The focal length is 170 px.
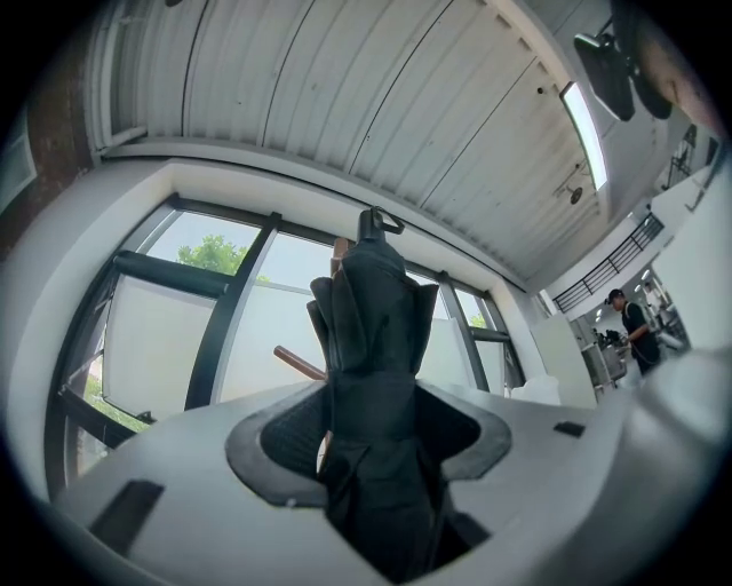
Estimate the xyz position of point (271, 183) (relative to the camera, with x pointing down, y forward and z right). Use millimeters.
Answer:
(-743, 957, -649)

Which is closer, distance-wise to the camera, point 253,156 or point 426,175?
point 253,156

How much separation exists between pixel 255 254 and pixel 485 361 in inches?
81.05

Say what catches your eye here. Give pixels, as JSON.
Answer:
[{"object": "black folded umbrella", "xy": [372, 379]}]

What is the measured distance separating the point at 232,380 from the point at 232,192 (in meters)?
1.23

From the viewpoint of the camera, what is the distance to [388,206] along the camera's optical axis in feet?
4.16

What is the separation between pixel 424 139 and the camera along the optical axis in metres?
0.99

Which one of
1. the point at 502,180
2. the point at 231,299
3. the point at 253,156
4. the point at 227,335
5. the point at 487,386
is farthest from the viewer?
the point at 502,180

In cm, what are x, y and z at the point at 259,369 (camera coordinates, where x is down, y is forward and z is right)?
(34.4, 67.2, -49.6)

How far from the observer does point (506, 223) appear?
155.9 cm

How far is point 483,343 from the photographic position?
1.51m

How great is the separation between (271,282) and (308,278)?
0.24 m

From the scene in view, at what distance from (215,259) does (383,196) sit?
1.26 metres

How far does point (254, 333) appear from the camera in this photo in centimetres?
74.8

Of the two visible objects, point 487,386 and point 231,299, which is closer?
point 231,299

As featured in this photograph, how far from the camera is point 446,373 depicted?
1098 millimetres

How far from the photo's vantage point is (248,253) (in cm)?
86.0

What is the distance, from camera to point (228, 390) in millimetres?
559
